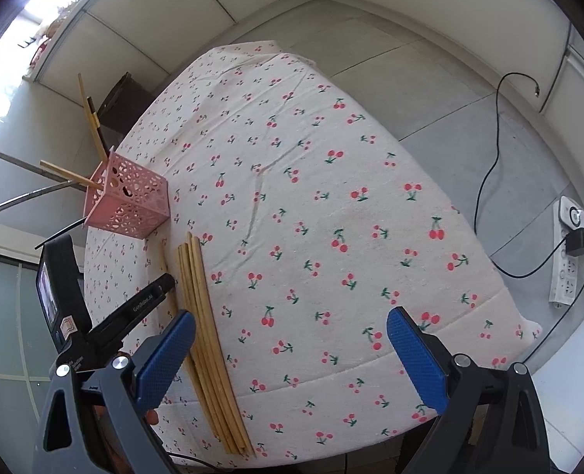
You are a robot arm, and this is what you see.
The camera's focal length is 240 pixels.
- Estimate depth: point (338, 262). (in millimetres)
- Approximately 181 mm
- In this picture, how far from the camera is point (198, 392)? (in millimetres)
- Approximately 201 mm
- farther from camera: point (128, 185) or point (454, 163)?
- Point (454, 163)
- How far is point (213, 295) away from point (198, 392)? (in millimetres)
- Approximately 111 mm
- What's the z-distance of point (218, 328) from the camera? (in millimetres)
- Approximately 211 mm
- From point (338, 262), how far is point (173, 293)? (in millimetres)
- Approximately 191 mm
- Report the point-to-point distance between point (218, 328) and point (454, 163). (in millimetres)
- Approximately 500 mm
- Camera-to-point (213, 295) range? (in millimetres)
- Approximately 222 mm
